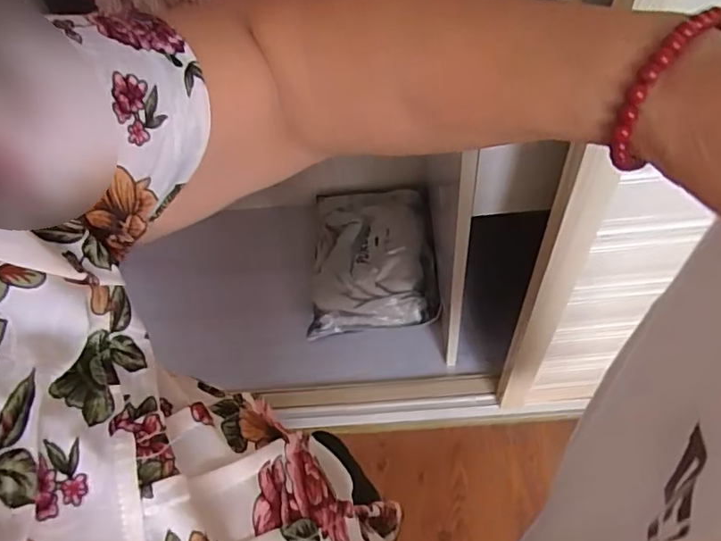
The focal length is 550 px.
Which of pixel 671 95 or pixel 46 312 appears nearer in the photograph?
pixel 671 95

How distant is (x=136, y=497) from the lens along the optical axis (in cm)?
17.7

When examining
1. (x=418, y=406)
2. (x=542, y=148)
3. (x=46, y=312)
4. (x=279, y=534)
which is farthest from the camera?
(x=418, y=406)

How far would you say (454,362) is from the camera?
1.212 meters

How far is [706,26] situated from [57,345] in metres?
0.233

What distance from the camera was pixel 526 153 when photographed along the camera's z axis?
75.4 centimetres

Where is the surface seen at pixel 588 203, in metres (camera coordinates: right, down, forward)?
(0.255, -0.075, 0.605)

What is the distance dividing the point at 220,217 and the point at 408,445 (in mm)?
831

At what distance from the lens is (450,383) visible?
1.181 metres

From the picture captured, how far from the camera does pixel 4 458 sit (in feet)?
0.516

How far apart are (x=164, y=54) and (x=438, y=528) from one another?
109.1cm

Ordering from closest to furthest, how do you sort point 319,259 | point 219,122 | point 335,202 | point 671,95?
point 671,95, point 219,122, point 319,259, point 335,202

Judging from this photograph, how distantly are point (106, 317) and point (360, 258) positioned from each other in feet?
3.587

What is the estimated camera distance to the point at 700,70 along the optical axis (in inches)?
6.25

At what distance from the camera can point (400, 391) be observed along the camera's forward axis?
3.866 feet

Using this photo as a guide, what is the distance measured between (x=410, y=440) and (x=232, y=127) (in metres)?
1.079

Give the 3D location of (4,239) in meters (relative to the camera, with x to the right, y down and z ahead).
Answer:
(-0.107, -0.009, 0.164)

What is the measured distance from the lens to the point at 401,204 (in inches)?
53.27

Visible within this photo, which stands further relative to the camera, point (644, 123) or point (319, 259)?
point (319, 259)

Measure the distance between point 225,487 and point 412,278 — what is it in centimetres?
107.0

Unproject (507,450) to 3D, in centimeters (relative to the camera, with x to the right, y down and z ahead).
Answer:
(30.9, 37.8, 114.5)

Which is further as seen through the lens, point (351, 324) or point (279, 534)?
point (351, 324)

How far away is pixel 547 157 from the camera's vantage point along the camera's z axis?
755mm
